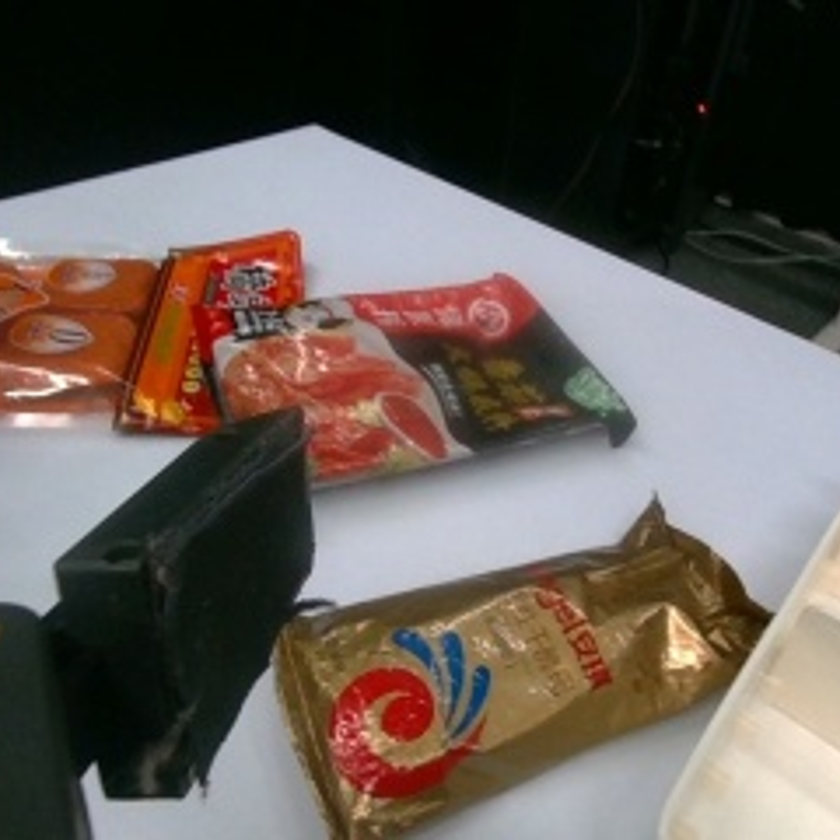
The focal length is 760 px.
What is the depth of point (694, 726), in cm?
29.6
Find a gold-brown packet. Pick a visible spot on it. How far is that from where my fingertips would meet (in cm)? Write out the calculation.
Where the fingertips would meet: at (586, 463), depth ≈ 11.2 cm
Gold-brown packet: at (453, 680), depth ≈ 26.7 cm
Forward = object depth - fingertip depth = 26.7 - 11.2 = 15.5 cm
Right of the fingertips ≈ -3.5 cm
Down from the fingertips ≈ 8.5 cm
Straight-line distance = √(forward² + right² + down²) = √(15.5² + (-3.5)² + 8.5²) = 18.0 cm
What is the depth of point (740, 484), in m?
0.410
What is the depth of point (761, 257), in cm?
212.9
